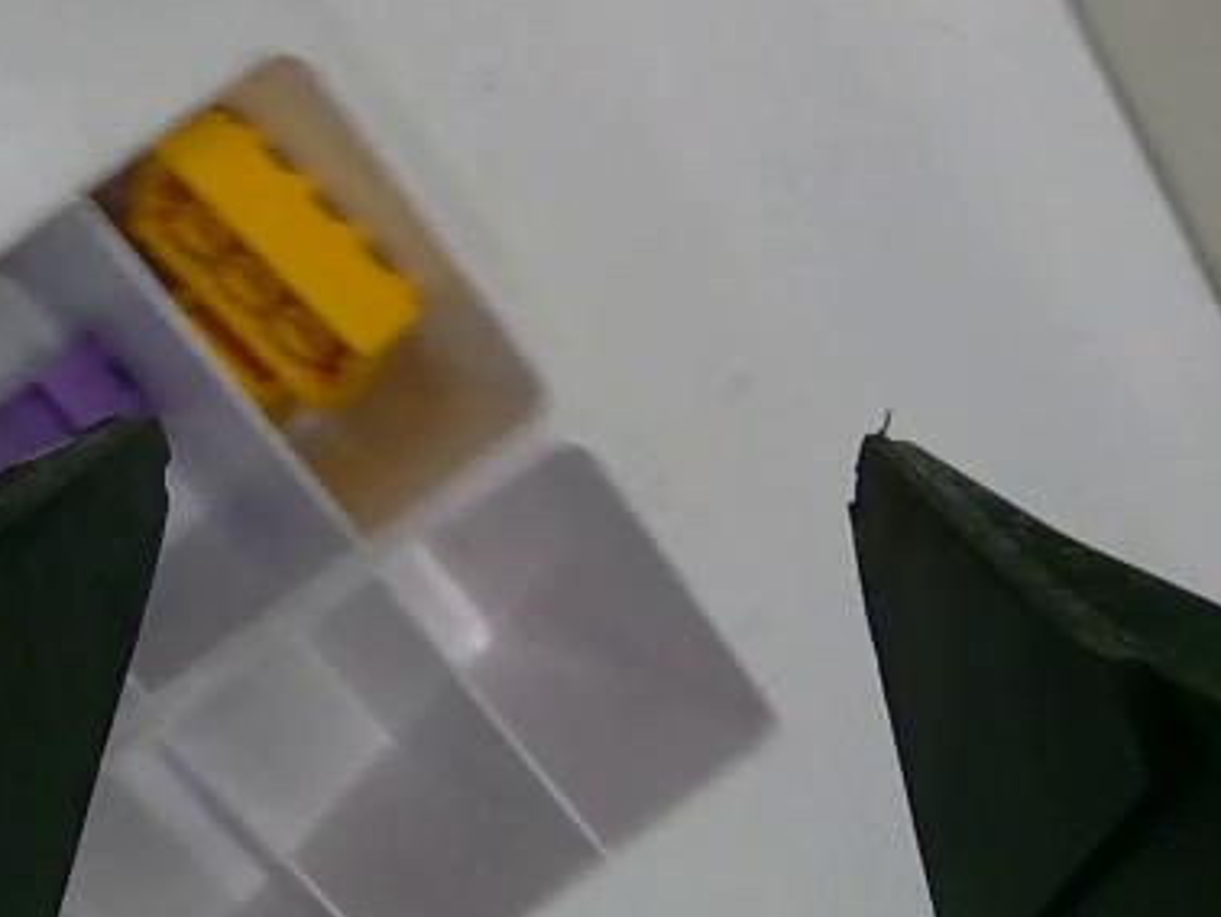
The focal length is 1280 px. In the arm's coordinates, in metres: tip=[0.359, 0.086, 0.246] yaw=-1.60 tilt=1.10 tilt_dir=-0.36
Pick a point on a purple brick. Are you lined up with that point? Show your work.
Purple brick: at (43, 413)
Where the gripper would land if lowered vertically: (70, 461)
Error right in the image ~ -0.020 m
Error up in the image ~ 0.010 m
Image right, in the arm's axes = (cos(yaw), sin(yaw)) = (cos(-1.60), sin(-1.60)) = (-0.029, -1.000)
Image up, in the arm's axes = (-sin(yaw), cos(yaw)) = (1.000, -0.029)
Move = error right * image right + error up * image up = -0.020 * (-0.029, -1.000) + 0.010 * (1.000, -0.029) = (0.011, 0.020) m
New position = tip + move = (0.359, 0.086) + (0.011, 0.020) = (0.370, 0.106) m
Distance to move = sqrt(0.011**2 + 0.020**2) = 0.023 m
Lined up (within 0.02 m)? 0.023 >= 0.02, so no
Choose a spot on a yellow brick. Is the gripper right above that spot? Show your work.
Yellow brick: at (270, 260)
Where the gripper would land if lowered vertically: (70, 461)
Error right in the image ~ 0.015 m
Error up in the image ~ 0.042 m
Image right, in the arm's axes = (cos(yaw), sin(yaw)) = (cos(-1.60), sin(-1.60)) = (-0.029, -1.000)
Image up, in the arm's axes = (-sin(yaw), cos(yaw)) = (1.000, -0.029)
Move = error right * image right + error up * image up = 0.015 * (-0.029, -1.000) + 0.042 * (1.000, -0.029) = (0.042, -0.016) m
New position = tip + move = (0.359, 0.086) + (0.042, -0.016) = (0.401, 0.070) m
Distance to move = sqrt(0.042**2 + (-0.016)**2) = 0.045 m
Lined up (within 0.02 m)? 0.045 >= 0.02, so no
